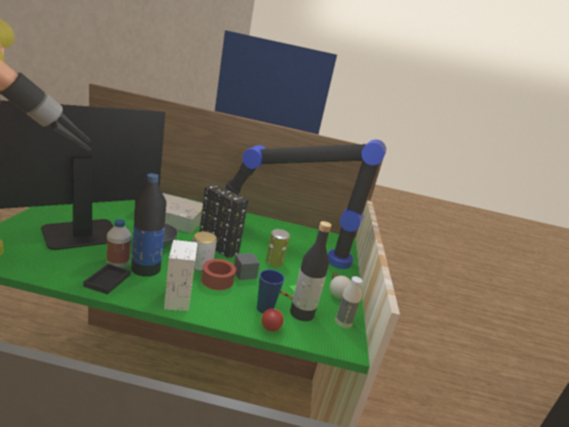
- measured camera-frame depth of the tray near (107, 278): 3.8 feet
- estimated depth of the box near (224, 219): 4.5 feet
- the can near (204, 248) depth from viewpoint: 4.1 feet
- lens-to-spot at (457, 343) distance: 8.6 feet
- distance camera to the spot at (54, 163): 3.9 feet
